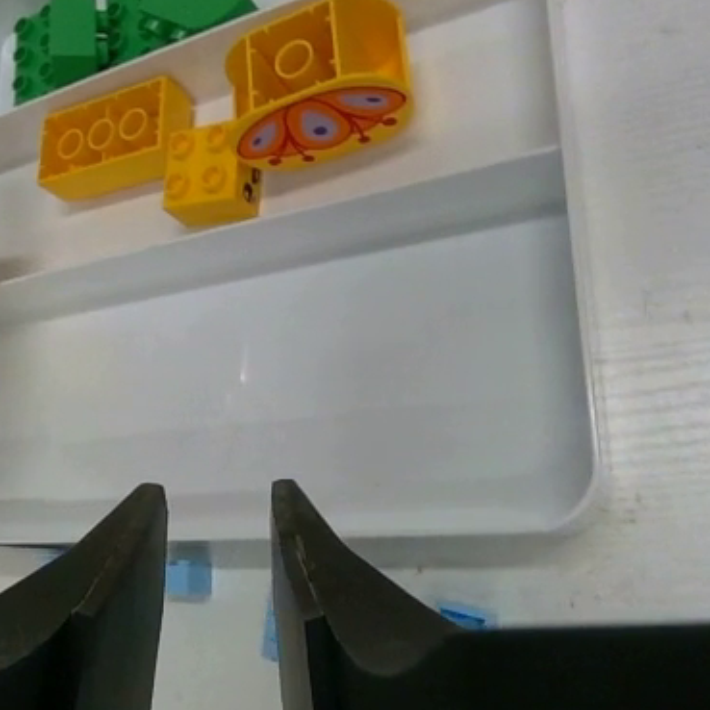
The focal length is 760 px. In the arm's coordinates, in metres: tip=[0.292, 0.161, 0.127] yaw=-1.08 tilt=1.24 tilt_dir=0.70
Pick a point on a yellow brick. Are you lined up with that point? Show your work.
Yellow brick: pixel (208, 187)
Where the gripper would land if it went straight down: (388, 543)
Error right in the image: about -0.050 m
Error up in the image: about 0.127 m
Image right, in the arm's axes = (cos(yaw), sin(yaw)) = (cos(-1.08), sin(-1.08)) = (0.471, -0.882)
Image up, in the arm's axes = (-sin(yaw), cos(yaw)) = (0.882, 0.471)
Move = error right * image right + error up * image up = -0.050 * (0.471, -0.882) + 0.127 * (0.882, 0.471) = (0.088, 0.104) m
Goal = tip + move = (0.292, 0.161) + (0.088, 0.104) = (0.380, 0.265) m
Distance to move = sqrt(0.088^2 + 0.104^2) = 0.136 m
Lined up (within 0.02 m)? 0.136 >= 0.02, so no
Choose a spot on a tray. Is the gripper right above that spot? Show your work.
Tray: pixel (376, 341)
Where the gripper would land if it went straight down: (388, 543)
Error right in the image: about -0.002 m
Error up in the image: about 0.067 m
Image right, in the arm's axes = (cos(yaw), sin(yaw)) = (cos(-1.08), sin(-1.08)) = (0.471, -0.882)
Image up, in the arm's axes = (-sin(yaw), cos(yaw)) = (0.882, 0.471)
Move = error right * image right + error up * image up = -0.002 * (0.471, -0.882) + 0.067 * (0.882, 0.471) = (0.058, 0.033) m
Goal = tip + move = (0.292, 0.161) + (0.058, 0.033) = (0.350, 0.194) m
Distance to move = sqrt(0.058^2 + 0.033^2) = 0.067 m
Lined up (within 0.02 m)? 0.067 >= 0.02, so no
